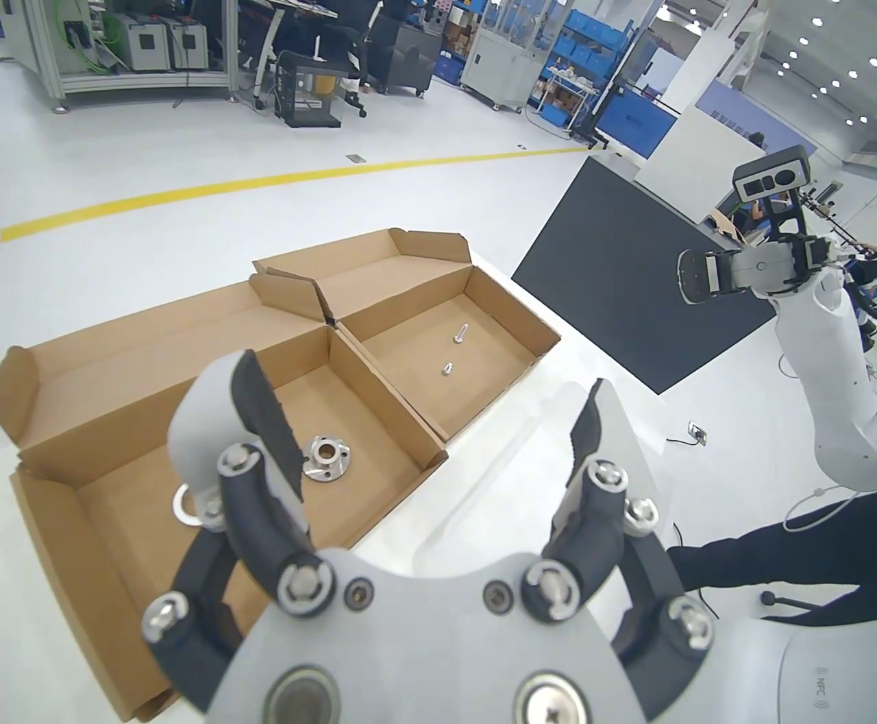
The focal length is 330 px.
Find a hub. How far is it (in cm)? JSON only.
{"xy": [329, 459], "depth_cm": 38.2}
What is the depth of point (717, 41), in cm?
440.0
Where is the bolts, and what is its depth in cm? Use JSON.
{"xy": [460, 334], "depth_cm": 56.6}
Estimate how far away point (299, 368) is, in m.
0.429
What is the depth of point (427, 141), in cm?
321.4
